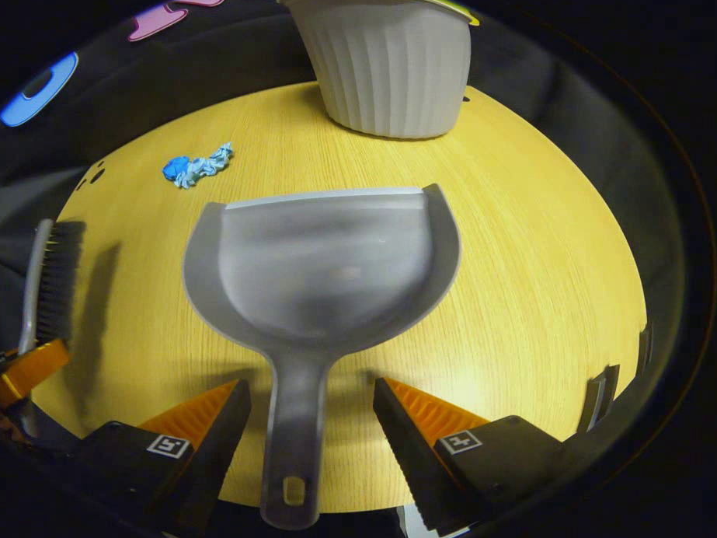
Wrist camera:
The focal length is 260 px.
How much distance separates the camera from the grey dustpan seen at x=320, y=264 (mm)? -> Depth: 180 millimetres.
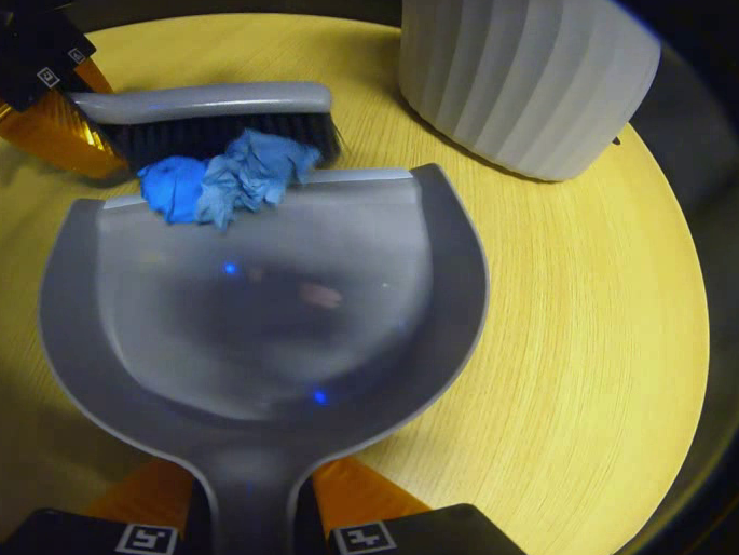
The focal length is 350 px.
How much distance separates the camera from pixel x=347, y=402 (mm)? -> Depth: 136 millimetres.
